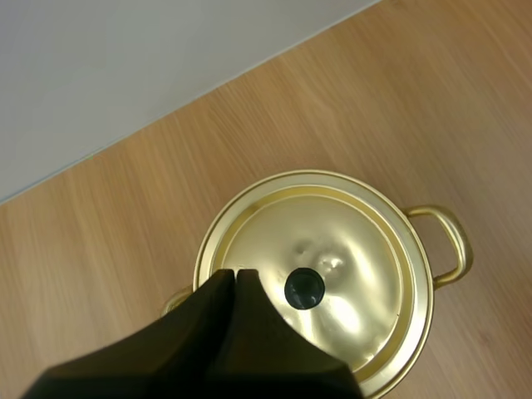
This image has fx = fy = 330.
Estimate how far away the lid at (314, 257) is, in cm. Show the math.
Actual span ≈ 16.3 cm
Edges: (229, 204), (427, 328)
Apparent span = sqrt((427 - 229)^2 + (328 - 204)^2) = 234 px
Depth = focal length * actual span / apparent span = 330 * 16.3 / 234 = 23.0 cm
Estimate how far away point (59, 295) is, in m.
0.345
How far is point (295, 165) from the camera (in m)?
0.318
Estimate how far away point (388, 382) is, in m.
0.209
